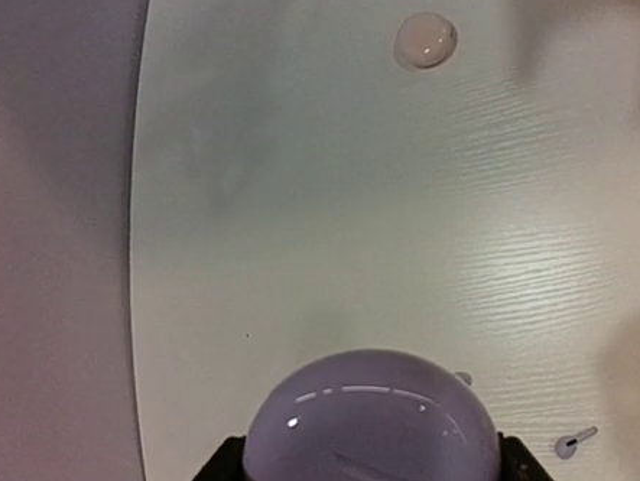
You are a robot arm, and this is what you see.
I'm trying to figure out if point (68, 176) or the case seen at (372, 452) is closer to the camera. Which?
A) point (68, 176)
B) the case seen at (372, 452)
B
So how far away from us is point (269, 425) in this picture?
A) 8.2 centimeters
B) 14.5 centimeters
A
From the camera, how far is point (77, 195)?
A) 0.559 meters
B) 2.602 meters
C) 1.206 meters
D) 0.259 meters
A
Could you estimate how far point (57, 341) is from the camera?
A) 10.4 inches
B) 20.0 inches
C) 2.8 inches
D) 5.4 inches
B
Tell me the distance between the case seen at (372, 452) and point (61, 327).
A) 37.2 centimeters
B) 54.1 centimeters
B
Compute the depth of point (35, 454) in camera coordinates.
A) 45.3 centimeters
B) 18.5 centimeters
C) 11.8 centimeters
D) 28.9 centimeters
A
